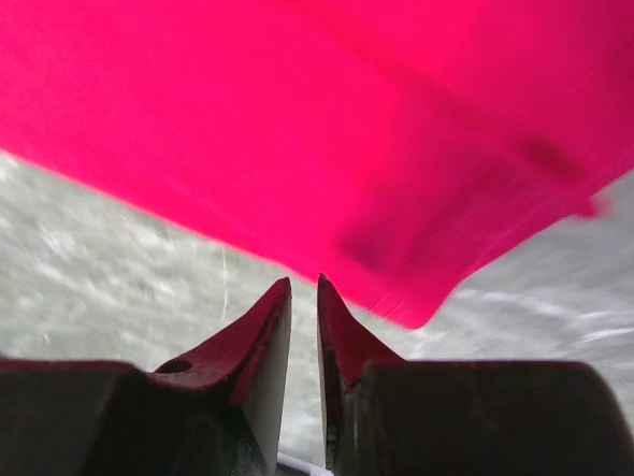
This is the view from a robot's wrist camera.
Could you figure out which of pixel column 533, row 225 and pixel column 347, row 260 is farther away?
pixel column 347, row 260
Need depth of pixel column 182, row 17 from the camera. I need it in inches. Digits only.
4.6
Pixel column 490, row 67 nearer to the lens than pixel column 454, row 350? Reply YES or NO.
YES
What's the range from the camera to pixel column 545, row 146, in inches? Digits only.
4.9
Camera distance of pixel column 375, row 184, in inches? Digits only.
5.7
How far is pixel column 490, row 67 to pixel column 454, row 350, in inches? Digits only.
5.9
